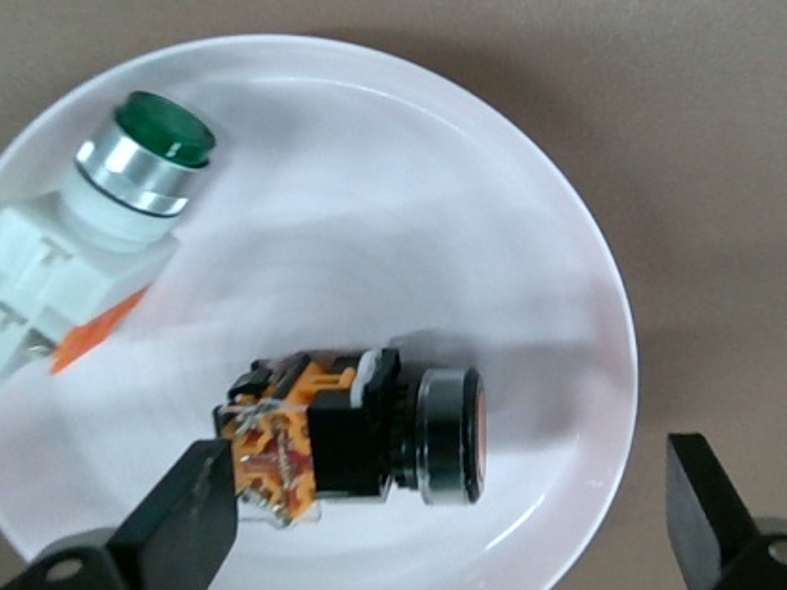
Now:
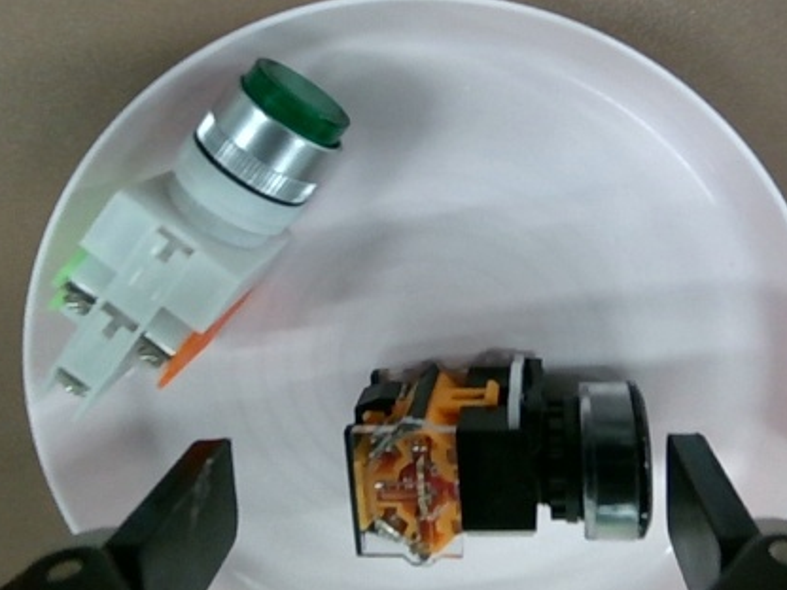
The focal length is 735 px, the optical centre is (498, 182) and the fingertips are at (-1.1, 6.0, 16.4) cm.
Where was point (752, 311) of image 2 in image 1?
[582, 305]
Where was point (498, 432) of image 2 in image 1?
[342, 410]
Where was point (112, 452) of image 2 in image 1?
[22, 434]
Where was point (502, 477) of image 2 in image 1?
[348, 450]
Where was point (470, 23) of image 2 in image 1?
[322, 60]
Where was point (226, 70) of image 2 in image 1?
[110, 101]
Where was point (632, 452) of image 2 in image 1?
[458, 428]
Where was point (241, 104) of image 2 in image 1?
[113, 133]
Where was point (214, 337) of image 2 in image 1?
[111, 331]
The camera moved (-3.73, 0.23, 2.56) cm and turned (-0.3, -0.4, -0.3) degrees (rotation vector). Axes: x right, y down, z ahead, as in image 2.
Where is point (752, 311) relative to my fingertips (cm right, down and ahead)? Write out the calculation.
Match in image 1: (582, 305)
Lens distortion: small
Without the rotation = (582, 305) rotated by (0.3, 0.4, 0.3) degrees = (586, 302)
Disparity in x = 586 - 752 = -166 px
Pixels from centre = 586 - 498 = 88 px
Depth = (focal length * move right - pixels from centre * move ahead) / disparity = (735 * (-3.73) - 88 * 2.56) / (-166) = (-2741.55 - 225.28) / (-166) = -2966.83 / (-166) = 17.9 cm
Right of the camera = (x - centre x) * depth / focal length = (752 - 498) * 17.9 / 735 = 6.2 cm
Down from the camera = (y - centre y) * depth / focal length = (311 - 182) * 17.9 / 735 = 3.1 cm
Offset = (right, down, depth) - fingertips = (6.2, 3.1, 17.9) - (-1.1, 6.0, 16.4) = (7.3, -2.9, 1.5) cm
Between the fingers? no
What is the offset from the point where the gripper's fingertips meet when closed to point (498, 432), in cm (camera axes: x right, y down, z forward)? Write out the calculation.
Match in image 1: (342, 410)
Lens distortion: small
Without the rotation = (342, 410) rotated by (0.3, 0.4, 0.3) degrees = (346, 405)
Disparity in x = 346 - 498 = -152 px
Pixels from centre = 346 - 498 = -152 px
Depth = (focal length * move right - pixels from centre * move ahead) / disparity = (735 * (-3.73) - (-152) * 2.56) / (-152) = (-2741.55 - (-389.12)) / (-152) = -2352.43 / (-152) = 15.5 cm
Right of the camera = (x - centre x) * depth / focal length = (498 - 498) * 15.5 / 735 = 0.0 cm
Down from the camera = (y - centre y) * depth / focal length = (432 - 182) * 15.5 / 735 = 5.3 cm
Offset = (right, down, depth) - fingertips = (0.0, 5.3, 15.5) - (-1.1, 6.0, 16.4) = (1.1, -0.7, -0.9) cm
Between the fingers? yes
